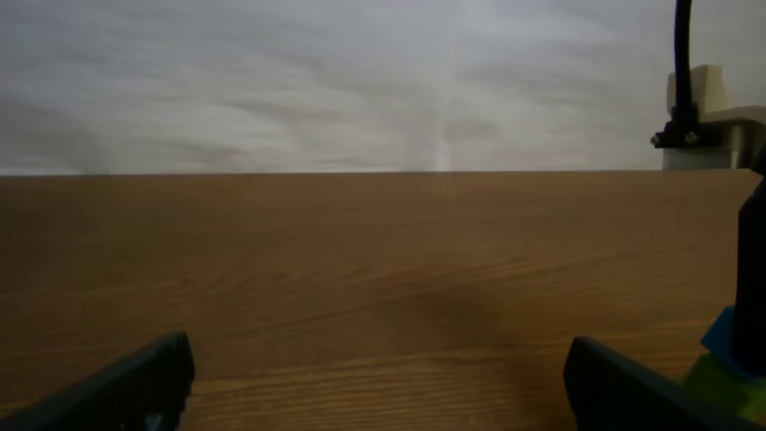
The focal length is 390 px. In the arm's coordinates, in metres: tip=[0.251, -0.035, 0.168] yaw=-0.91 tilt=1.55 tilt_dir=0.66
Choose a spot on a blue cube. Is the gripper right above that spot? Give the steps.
Blue cube: at (722, 333)
Going straight down, the gripper lands: below the picture
Offset right in the picture ~ 0.183 m
Offset up in the picture ~ 0.093 m
Picture right, in the arm's axes = (cos(yaw), sin(yaw)) = (cos(-0.91), sin(-0.91)) = (0.614, -0.790)
Picture up, in the arm's axes = (-sin(yaw), cos(yaw)) = (0.790, 0.614)
Move = offset right * picture right + offset up * picture up = 0.183 * (0.614, -0.790) + 0.093 * (0.790, 0.614) = (0.186, -0.087) m
New position = tip + move = (0.251, -0.035) + (0.186, -0.087) = (0.437, -0.122) m
Length of the move = sqrt(0.186**2 + (-0.087)**2) = 0.205 m
Lined up (within 0.02 m)? 0.205 >= 0.02, so no
